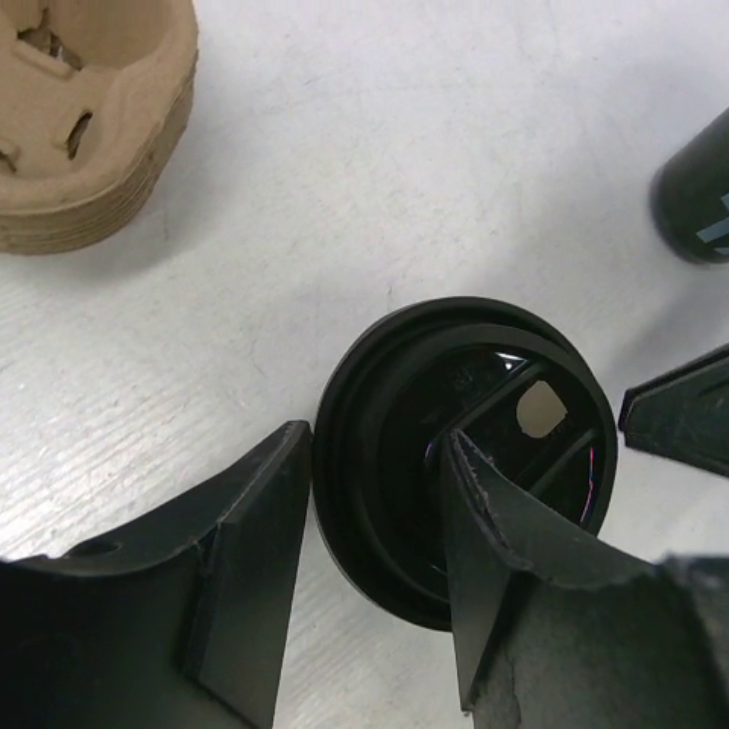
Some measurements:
**Please find the distance between the brown cup holder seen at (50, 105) and the gripper's fingertips. Answer in millimeters. Just the number.**
166

